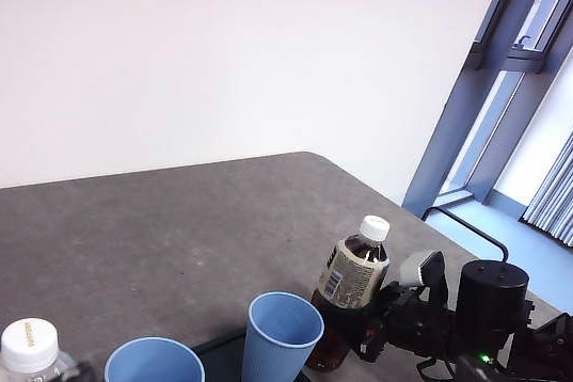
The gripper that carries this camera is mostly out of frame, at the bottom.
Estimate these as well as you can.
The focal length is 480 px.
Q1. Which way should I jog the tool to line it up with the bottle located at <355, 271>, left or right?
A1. right

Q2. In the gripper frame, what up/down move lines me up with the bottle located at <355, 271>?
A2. 13.2 cm down

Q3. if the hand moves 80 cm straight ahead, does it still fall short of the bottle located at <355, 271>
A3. no

